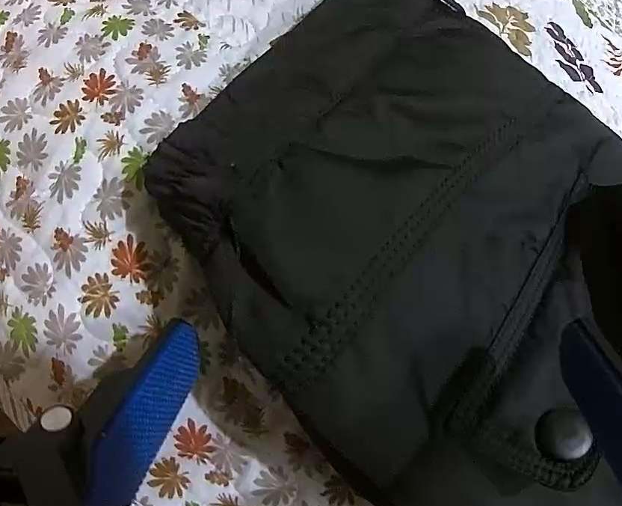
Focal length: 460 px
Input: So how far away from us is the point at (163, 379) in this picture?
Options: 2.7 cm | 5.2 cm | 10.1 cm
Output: 10.1 cm
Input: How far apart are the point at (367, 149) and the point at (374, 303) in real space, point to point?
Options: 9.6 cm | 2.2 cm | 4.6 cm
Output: 4.6 cm
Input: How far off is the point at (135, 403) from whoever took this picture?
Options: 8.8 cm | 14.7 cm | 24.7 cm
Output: 8.8 cm
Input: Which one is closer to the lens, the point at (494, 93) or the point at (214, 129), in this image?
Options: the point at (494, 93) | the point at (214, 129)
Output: the point at (214, 129)
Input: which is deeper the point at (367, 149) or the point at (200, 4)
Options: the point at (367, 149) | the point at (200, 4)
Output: the point at (200, 4)
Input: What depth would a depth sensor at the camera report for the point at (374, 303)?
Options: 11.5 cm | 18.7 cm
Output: 11.5 cm
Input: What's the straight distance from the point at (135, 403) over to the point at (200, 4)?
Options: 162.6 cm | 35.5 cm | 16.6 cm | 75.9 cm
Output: 16.6 cm
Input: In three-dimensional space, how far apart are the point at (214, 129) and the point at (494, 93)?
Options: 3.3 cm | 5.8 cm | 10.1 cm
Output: 10.1 cm
